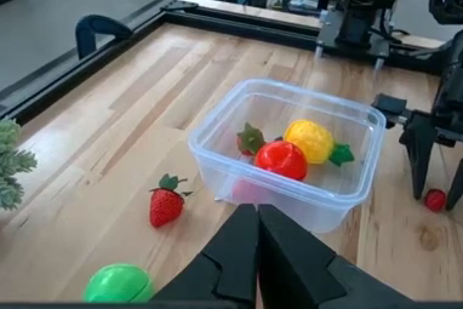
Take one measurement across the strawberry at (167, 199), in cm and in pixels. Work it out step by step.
Physical size: about 5.3 cm
Endpoints: (154, 226), (178, 178)
Apparent size = sqrt((178 - 154)^2 + (226 - 178)^2) = 54 px
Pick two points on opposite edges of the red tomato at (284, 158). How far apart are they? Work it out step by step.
Physical size: about 5.1 cm
Endpoints: (259, 150), (307, 166)
Apparent size = sqrt((307 - 259)^2 + (166 - 150)^2) = 51 px
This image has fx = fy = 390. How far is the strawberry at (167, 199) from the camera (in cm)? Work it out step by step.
Depth = focal length * physical size / apparent size = 390 * 5.3 / 54 = 38.3 cm
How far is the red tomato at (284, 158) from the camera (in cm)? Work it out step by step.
Depth = focal length * physical size / apparent size = 390 * 5.1 / 51 = 39.0 cm
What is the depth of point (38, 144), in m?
0.451
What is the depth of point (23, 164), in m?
0.305
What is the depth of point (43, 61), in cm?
250.9
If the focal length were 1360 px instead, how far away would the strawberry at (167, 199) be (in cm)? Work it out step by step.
Depth = focal length * physical size / apparent size = 1360 * 5.3 / 54 = 133.5 cm
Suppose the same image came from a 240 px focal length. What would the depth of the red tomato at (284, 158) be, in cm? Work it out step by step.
Depth = focal length * physical size / apparent size = 240 * 5.1 / 51 = 24.0 cm
